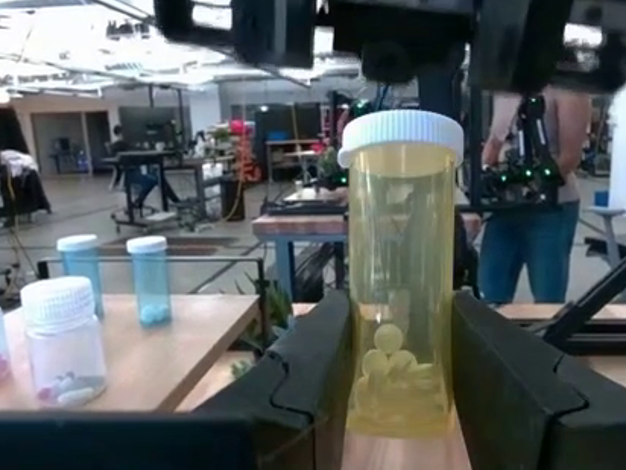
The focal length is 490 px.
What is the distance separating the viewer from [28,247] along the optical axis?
4.59 meters

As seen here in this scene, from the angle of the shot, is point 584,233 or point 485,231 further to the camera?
point 584,233

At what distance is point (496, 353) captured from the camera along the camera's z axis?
2.94 inches

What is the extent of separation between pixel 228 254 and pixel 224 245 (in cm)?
38.5

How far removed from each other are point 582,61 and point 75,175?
616.6 cm

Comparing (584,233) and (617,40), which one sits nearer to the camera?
(617,40)

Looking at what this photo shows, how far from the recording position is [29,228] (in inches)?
202.77

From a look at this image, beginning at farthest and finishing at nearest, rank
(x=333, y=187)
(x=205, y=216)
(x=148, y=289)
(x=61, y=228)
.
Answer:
(x=205, y=216) → (x=61, y=228) → (x=333, y=187) → (x=148, y=289)

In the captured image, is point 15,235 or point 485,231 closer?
point 485,231

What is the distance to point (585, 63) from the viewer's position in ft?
0.57

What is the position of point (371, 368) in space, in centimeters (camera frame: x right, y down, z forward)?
(1.2, 2.6, 9.7)

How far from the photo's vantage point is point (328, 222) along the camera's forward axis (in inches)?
68.58

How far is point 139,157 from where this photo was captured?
5.39m

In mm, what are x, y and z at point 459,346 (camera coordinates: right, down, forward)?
(27, 21, 90)

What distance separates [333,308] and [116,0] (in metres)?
5.66

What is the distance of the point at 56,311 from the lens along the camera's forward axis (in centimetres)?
27.1

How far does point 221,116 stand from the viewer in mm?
5411

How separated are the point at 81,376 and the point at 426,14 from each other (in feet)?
0.82

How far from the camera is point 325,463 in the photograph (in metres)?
0.07

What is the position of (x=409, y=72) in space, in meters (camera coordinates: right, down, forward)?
(0.037, -0.062, 0.185)

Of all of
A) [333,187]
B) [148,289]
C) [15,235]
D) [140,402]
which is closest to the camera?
[140,402]

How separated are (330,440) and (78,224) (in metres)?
5.80
